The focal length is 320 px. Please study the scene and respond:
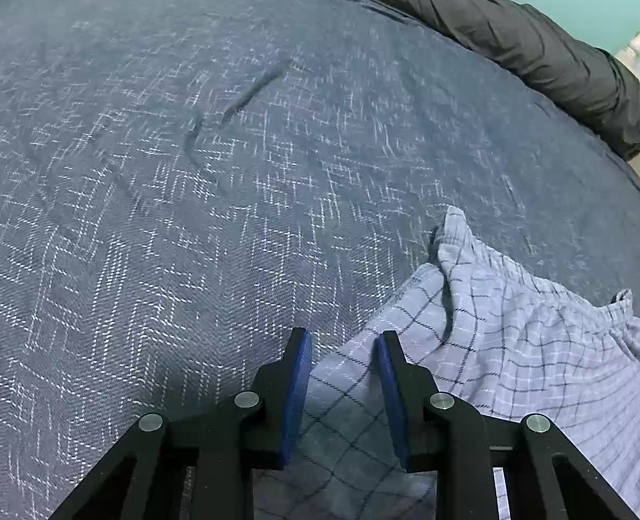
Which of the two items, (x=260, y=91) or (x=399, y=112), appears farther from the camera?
(x=399, y=112)

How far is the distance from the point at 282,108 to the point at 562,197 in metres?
0.358

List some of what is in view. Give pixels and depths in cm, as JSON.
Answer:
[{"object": "blue bedspread", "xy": [131, 208], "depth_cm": 13.0}]

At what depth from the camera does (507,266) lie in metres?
0.194

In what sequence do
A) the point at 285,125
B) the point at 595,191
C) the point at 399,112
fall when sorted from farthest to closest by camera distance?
the point at 595,191 → the point at 399,112 → the point at 285,125

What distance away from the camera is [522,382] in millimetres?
148

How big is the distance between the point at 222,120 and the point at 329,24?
11.11 inches

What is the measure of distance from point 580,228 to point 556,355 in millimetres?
237

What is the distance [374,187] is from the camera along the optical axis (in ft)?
0.624

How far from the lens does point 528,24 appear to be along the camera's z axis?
0.581 metres

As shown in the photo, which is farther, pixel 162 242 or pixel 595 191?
pixel 595 191

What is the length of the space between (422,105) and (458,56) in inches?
13.68

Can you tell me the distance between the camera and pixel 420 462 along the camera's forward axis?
0.062 meters

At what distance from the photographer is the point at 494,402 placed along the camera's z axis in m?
0.134

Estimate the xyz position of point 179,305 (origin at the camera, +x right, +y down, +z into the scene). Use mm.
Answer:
(-57, 19, 119)

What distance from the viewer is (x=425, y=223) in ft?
0.622

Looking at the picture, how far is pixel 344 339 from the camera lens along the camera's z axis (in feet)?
0.447

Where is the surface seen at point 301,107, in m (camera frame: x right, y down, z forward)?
(-0.015, -0.108, 0.209)
